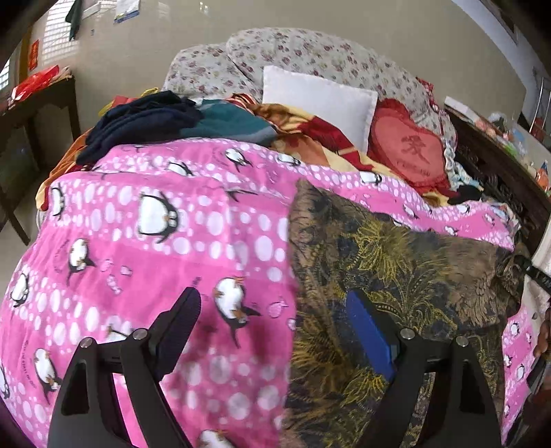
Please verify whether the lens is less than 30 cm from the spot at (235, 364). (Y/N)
Y
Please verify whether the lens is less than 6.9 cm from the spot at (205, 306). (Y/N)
N
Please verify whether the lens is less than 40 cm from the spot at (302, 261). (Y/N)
Y
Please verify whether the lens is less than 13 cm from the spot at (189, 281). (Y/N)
N
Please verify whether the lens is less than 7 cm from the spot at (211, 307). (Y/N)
N
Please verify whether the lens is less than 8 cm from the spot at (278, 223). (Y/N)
N
